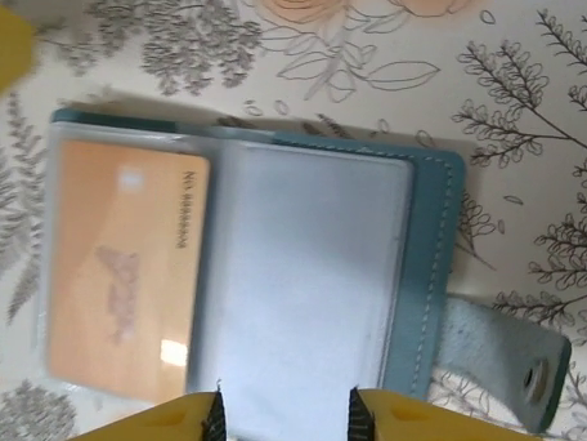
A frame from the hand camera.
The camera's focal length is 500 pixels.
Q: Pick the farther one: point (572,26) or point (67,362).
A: point (67,362)
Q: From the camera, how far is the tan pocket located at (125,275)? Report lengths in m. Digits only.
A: 0.171
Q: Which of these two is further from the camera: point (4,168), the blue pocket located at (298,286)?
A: point (4,168)
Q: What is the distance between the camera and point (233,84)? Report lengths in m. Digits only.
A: 0.172
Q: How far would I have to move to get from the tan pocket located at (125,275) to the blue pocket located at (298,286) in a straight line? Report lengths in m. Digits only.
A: 0.059
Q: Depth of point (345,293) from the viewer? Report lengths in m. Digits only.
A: 0.159
